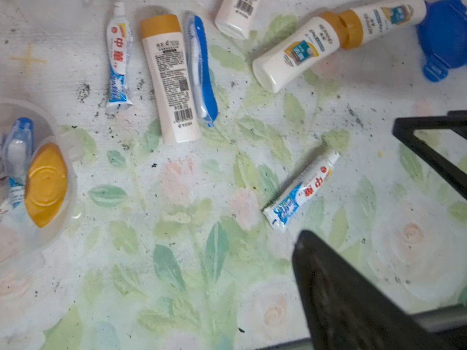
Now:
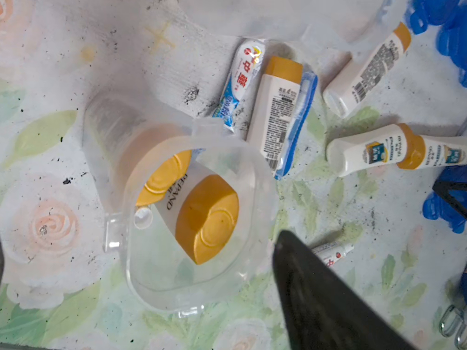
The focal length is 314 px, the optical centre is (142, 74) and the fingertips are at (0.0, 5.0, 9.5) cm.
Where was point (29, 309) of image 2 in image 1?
out of view
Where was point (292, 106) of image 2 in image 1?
[180, 53]
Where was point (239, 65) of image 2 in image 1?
[111, 45]
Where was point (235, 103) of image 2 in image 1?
[120, 78]
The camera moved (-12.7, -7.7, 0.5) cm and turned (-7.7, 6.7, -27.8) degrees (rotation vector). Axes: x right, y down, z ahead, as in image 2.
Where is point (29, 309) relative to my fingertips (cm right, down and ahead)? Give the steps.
Same point in image 1: out of view, so can't triangulate
Estimated depth ≈ 26.1 cm
Right of the camera ≈ -9.4 cm
Down from the camera ≈ 18.3 cm
From the fingertips = (right, down, depth) − fingertips = (-9.4, 18.3, 26.1) − (0.0, 5.0, 9.5) = (-9.4, 13.3, 16.6) cm
Between the fingers? no
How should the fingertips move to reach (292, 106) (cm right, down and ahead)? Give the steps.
Same point in image 1: (180, 53)
Lens distortion: small
Without the rotation = (180, 53) rotated by (7.7, -6.7, 27.8) degrees = (160, 24)
Shift in x = 160 − 292 = -132 px
Pixels from centre = 160 − 142 = 18 px
Depth = (focal length × move right − pixels from centre × move ahead) / shift = (314 × (-12.7) − 18 × 0.5) / (-132) = (-3987.8 − 9) / (-132) = -3996.8 / (-132) = 30.3 cm
Right of the camera ≈ 14.5 cm
Down from the camera ≈ 2.9 cm
From the fingertips = (right, down, depth) − fingertips = (14.5, 2.9, 30.3) − (0.0, 5.0, 9.5) = (14.5, -2.1, 20.8) cm
Between the fingers? no
